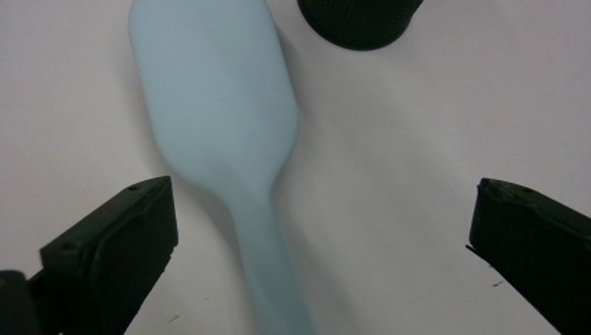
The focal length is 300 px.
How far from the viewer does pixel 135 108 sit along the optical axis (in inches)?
6.87

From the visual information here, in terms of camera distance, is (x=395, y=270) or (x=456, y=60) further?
(x=456, y=60)

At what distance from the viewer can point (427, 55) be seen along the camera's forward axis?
0.207m

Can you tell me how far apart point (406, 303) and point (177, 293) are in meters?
0.127

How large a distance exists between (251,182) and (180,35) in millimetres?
77

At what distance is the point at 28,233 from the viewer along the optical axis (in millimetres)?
155

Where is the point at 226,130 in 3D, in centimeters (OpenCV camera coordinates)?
(-3.1, -1.7, 14.0)

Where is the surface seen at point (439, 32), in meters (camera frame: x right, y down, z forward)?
(0.102, -0.095, 0.212)

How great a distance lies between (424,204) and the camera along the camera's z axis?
0.186 meters

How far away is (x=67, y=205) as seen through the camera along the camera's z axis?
0.160 metres

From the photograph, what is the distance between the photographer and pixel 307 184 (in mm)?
179

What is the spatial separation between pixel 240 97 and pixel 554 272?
126 mm

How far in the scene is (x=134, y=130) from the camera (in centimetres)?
17.2

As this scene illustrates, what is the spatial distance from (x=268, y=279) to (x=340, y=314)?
0.056m

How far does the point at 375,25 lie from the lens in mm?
183

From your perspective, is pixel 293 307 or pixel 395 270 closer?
pixel 293 307

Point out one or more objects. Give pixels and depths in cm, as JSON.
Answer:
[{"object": "cup", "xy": [358, 21], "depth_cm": 18.0}, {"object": "handle", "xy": [269, 265], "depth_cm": 14.0}]

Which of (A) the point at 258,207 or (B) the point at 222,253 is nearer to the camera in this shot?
(A) the point at 258,207
